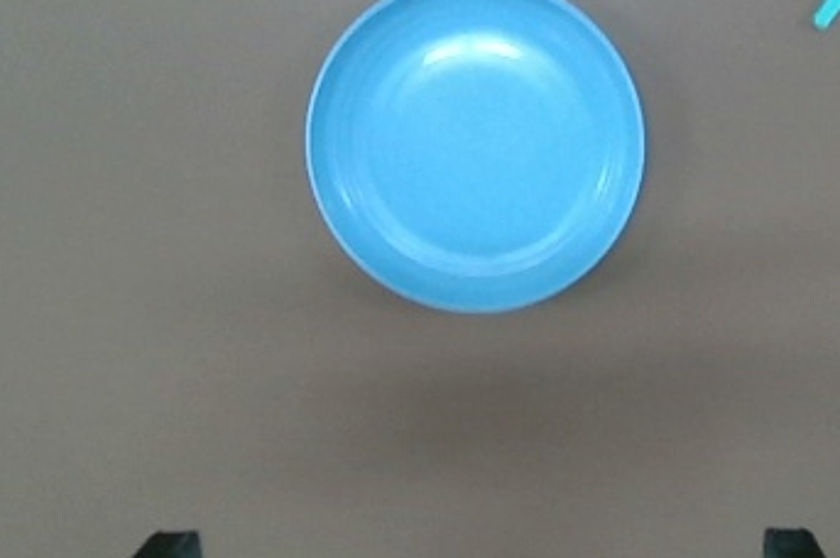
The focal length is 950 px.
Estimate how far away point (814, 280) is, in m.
0.591
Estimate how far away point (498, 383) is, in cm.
60.4
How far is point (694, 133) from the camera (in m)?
0.577
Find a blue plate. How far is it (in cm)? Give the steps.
Pixel: (476, 143)
Opposite edges: (304, 143), (645, 143)
Size in the image = 645 - 304 = 341 px
Real size ≈ 19.9 cm
Depth = focal length * real size / size in the image = 950 * 19.9 / 341 = 55.4 cm
